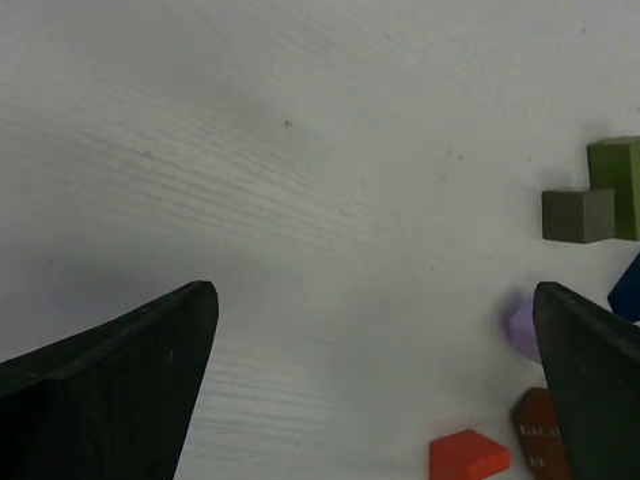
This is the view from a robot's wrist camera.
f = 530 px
Q: The brown block located at (538, 443) left or right of gripper?
(A) right (B) left
A: (A) right
Q: Determine whether a 80 mm forward translation of the gripper moves the fingertips beyond the point level with the grey cube located at (578, 214).
(A) No (B) Yes
A: (A) No
Q: To drag the brown block located at (538, 443) across to the grey cube located at (578, 214), does it go up or down in the image?
(A) down (B) up
A: (B) up
Q: Determine whether the grey cube located at (578, 214) must be displaced right or left in the image frame to align with the gripper.
(A) right (B) left
A: (B) left
